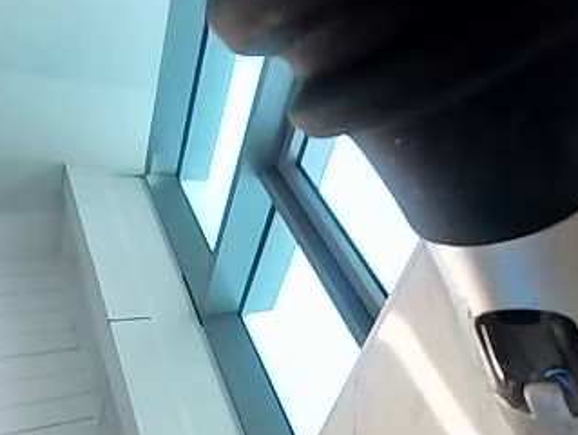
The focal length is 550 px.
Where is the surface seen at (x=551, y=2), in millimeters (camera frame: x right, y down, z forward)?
(23, -19, 46)

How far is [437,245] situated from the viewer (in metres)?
0.069

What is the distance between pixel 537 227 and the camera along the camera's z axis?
61 mm

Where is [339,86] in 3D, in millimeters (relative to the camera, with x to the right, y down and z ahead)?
(5, -13, 56)

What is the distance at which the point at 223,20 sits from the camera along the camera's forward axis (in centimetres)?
6.6

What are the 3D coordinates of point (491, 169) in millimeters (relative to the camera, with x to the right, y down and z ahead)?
(22, -5, 57)

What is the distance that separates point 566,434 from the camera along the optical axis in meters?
0.073

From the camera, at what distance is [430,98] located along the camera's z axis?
5.2 centimetres

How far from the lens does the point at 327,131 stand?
0.207ft

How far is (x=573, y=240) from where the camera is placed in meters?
0.062

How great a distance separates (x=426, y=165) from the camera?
60mm

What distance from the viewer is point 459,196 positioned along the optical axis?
0.061 metres
